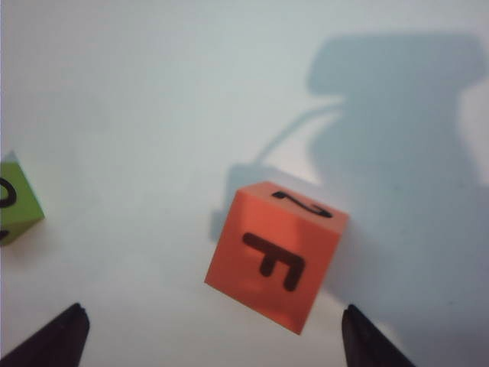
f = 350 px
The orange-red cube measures 4.9 cm across.
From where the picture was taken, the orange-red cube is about 15.5 cm away.
